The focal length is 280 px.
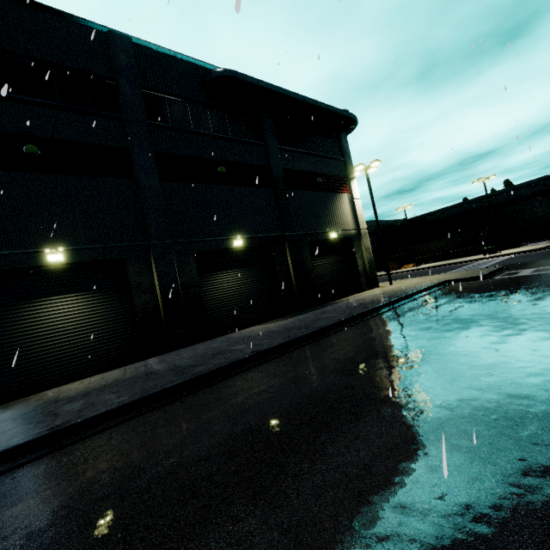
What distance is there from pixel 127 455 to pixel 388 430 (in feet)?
13.6

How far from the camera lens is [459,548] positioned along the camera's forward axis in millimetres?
2109

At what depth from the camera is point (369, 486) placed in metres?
2.87

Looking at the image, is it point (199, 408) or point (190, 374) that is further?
point (190, 374)

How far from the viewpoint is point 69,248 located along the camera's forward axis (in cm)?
1040

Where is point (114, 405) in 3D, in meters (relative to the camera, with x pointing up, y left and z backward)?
(-2.99, 3.68, -6.31)

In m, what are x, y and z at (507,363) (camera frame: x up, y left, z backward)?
(-1.61, -4.21, -4.98)

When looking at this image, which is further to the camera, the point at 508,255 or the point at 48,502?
the point at 508,255

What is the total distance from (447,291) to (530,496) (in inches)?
554

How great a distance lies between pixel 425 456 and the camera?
3.13 m

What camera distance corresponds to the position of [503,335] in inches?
254

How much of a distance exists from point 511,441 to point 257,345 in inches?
289

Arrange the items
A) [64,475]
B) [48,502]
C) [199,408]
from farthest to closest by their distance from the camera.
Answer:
[199,408], [64,475], [48,502]

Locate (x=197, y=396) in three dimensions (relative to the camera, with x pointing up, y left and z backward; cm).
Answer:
(-292, 187, -661)

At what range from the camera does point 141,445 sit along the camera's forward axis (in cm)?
477

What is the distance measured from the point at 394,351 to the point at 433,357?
0.98 m

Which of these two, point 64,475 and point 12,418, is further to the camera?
point 12,418

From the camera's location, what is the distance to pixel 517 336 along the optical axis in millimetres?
6211

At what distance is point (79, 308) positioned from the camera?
10.8 meters

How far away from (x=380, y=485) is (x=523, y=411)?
2.29m

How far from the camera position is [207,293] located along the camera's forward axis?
554 inches

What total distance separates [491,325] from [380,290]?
40.0 ft

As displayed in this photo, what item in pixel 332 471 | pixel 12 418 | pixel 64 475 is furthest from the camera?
pixel 12 418
